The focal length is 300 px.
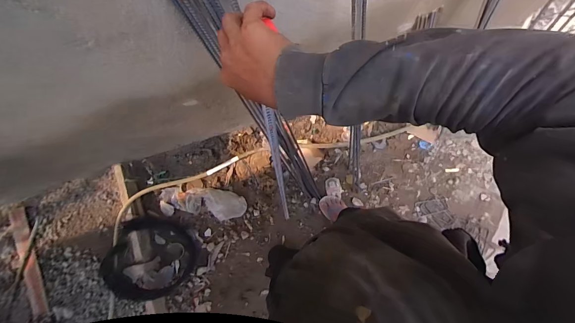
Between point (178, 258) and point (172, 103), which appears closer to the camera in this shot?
point (172, 103)

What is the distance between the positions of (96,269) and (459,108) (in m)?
1.824

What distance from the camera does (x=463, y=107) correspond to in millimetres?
243

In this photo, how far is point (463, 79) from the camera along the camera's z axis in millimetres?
237

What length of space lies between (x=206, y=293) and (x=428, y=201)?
48.31 inches

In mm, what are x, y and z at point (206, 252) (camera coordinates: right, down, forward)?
(-429, 487, 1572)

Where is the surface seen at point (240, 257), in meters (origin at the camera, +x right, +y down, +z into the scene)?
(-0.251, 0.508, 1.565)

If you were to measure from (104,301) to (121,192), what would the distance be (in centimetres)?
57.4

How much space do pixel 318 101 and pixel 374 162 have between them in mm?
1248

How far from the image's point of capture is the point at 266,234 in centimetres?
152.2

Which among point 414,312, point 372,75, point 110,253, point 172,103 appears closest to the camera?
point 414,312

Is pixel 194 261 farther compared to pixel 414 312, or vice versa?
pixel 194 261

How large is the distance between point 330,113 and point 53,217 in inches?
74.18

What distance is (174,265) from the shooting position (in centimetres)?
154.3

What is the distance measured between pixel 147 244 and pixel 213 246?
33.5cm

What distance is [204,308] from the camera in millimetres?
1550

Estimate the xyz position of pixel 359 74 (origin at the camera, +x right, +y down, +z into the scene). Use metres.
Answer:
(0.066, -0.079, 0.269)

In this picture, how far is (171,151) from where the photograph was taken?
1.561 m

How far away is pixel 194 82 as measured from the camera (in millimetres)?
951

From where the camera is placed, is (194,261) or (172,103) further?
(194,261)

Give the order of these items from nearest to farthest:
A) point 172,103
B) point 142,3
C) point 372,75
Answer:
point 372,75, point 142,3, point 172,103

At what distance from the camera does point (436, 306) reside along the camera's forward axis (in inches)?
8.72

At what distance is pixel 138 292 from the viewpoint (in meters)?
1.490
